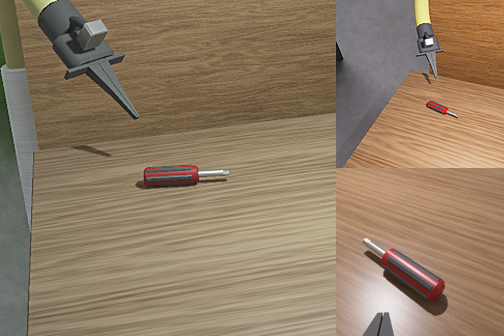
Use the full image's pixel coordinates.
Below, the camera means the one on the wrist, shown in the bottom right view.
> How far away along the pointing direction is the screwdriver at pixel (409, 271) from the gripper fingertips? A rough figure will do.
9 centimetres
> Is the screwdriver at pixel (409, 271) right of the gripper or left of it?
right
